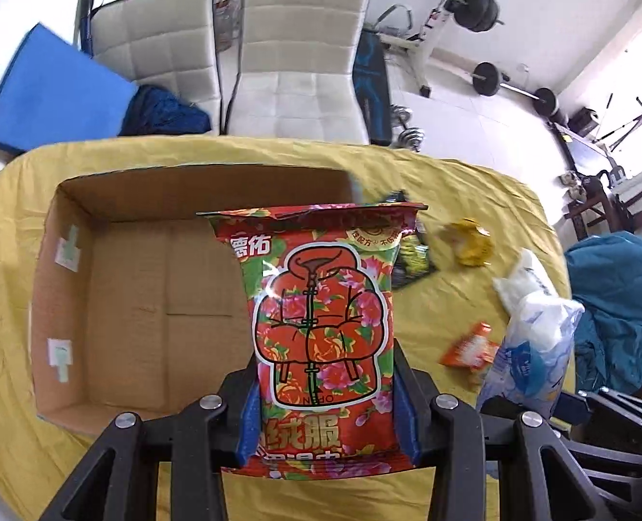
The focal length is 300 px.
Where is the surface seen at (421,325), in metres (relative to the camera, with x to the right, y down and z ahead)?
(0.131, 0.085, 0.365)

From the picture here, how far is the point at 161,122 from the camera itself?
66.2 centimetres

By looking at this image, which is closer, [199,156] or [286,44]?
[199,156]

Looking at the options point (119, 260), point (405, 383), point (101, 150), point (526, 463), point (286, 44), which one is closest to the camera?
point (526, 463)

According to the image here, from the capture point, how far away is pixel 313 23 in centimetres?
71.8

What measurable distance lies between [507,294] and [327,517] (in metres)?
0.400

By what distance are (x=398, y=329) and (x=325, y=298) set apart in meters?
0.293

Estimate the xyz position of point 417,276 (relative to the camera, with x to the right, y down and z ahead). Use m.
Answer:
(0.130, 0.022, 0.381)

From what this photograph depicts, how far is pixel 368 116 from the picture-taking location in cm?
127.2

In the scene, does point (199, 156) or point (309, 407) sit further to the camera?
point (199, 156)

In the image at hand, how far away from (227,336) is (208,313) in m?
0.034

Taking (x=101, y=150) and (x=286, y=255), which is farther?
(x=101, y=150)

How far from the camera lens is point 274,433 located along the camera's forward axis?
82mm

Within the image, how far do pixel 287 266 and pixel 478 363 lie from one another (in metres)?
0.334

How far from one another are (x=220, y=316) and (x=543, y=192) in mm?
2118

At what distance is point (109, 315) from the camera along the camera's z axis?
0.290 meters

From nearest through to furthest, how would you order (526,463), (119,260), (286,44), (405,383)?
1. (526,463)
2. (405,383)
3. (119,260)
4. (286,44)

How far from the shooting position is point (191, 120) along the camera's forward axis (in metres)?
0.718

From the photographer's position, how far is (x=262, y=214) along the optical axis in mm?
97

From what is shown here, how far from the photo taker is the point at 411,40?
1600mm

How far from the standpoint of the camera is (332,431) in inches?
3.28

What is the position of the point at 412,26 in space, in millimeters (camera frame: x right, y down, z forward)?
(612, -1612, 1478)

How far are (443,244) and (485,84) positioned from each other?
208.6 cm
